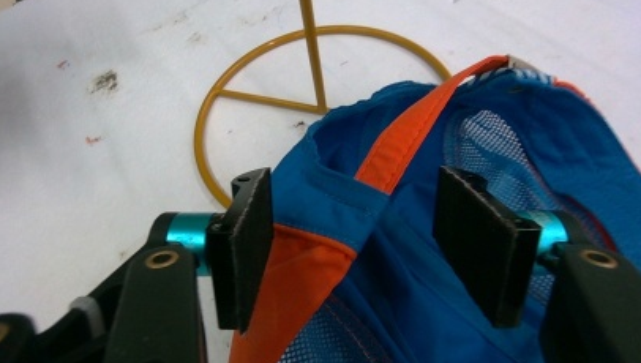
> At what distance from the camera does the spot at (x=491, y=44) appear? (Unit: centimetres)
22.6 cm
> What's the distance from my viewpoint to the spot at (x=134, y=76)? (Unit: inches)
9.9 in
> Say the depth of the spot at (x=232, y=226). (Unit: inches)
2.7 in
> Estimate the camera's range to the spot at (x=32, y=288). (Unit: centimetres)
17.4 cm
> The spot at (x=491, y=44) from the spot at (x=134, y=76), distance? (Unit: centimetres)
25.2 cm
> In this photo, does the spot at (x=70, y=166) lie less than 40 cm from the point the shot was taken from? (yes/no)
Yes
